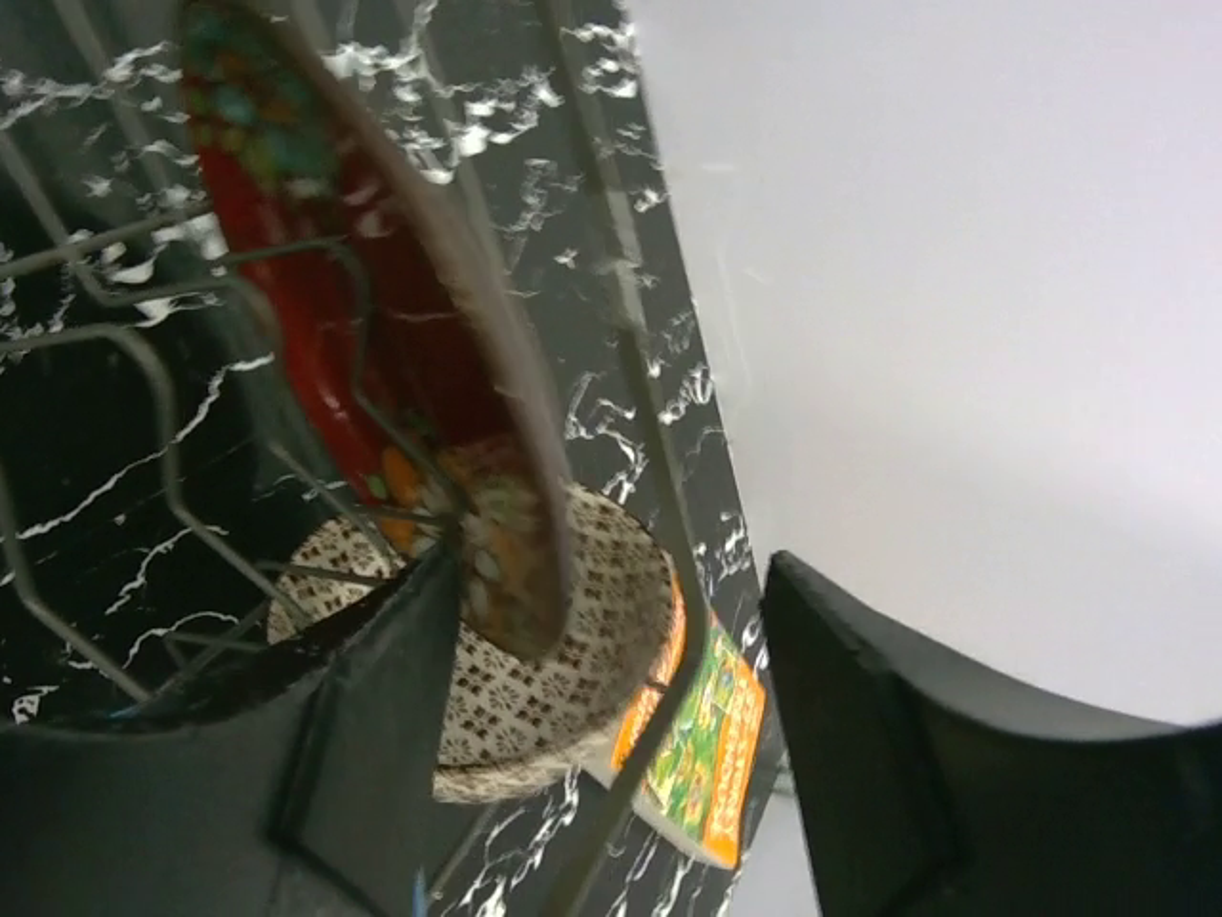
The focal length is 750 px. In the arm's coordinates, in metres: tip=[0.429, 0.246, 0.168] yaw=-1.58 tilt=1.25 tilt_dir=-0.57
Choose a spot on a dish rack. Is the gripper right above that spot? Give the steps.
Dish rack: at (621, 249)
Spot straight below the gripper: (507, 560)
Offset right in the picture ≈ 0.242 m
Offset up in the picture ≈ 0.166 m
Picture right, in the arm's axes = (cos(yaw), sin(yaw)) = (cos(-1.58), sin(-1.58)) = (-0.009, -1.000)
Picture up, in the arm's axes = (-sin(yaw), cos(yaw)) = (1.000, -0.009)
Move = offset right × picture right + offset up × picture up = 0.242 × (-0.009, -1.000) + 0.166 × (1.000, -0.009) = (0.164, -0.243) m
New position = tip + move = (0.429, 0.246) + (0.164, -0.243) = (0.593, 0.003) m
Distance to move = √(0.164² + (-0.243)²) = 0.293 m
Lined up (within 0.02 m)? 0.293 ≥ 0.02, so no
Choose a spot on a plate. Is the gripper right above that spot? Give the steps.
Plate: at (298, 167)
Spot straight below the gripper: (507, 560)
Offset right in the picture ≈ -0.040 m
Offset up in the picture ≈ 0.078 m
Picture right, in the arm's axes = (cos(yaw), sin(yaw)) = (cos(-1.58), sin(-1.58)) = (-0.009, -1.000)
Picture up, in the arm's axes = (-sin(yaw), cos(yaw)) = (1.000, -0.009)
Move = offset right × picture right + offset up × picture up = -0.040 × (-0.009, -1.000) + 0.078 × (1.000, -0.009) = (0.078, 0.039) m
New position = tip + move = (0.429, 0.246) + (0.078, 0.039) = (0.507, 0.285) m
Distance to move = √(0.078² + 0.039²) = 0.087 m
Lined up (within 0.02 m)? 0.087 ≥ 0.02, so no
